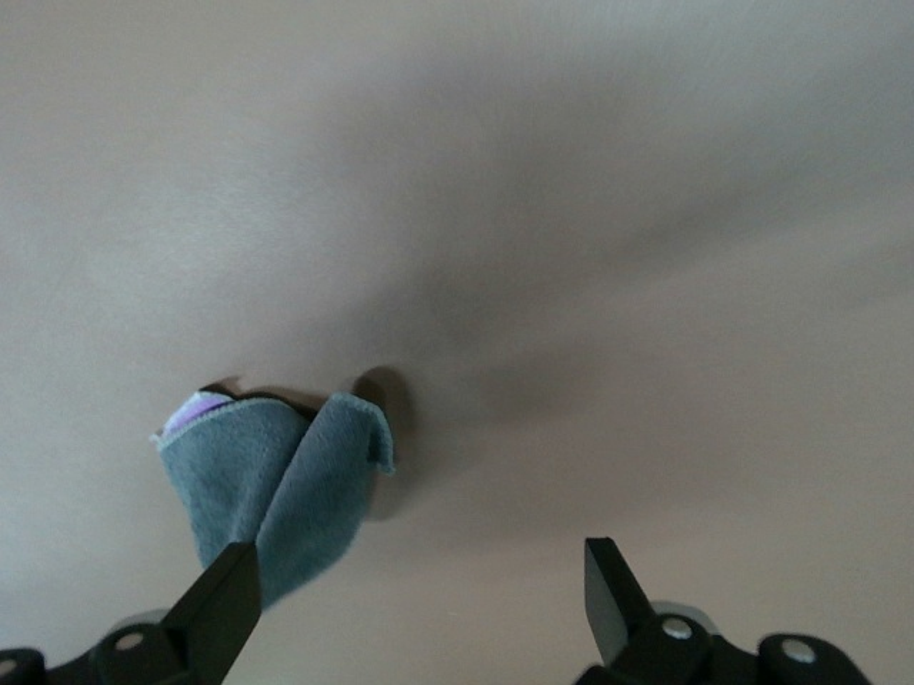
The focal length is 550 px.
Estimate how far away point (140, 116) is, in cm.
24.9
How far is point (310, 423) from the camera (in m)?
0.313
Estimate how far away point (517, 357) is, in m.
0.267
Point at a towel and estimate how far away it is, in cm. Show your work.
Location: (262, 474)
Edge pixels: (191, 516), (392, 438)
Size in pixels = √((392 - 191)² + (516 - 438)²) = 216 px
Actual size ≈ 11.8 cm
Distance = focal length · actual size / size in pixels = 550 · 11.8 / 216 = 30.0 cm
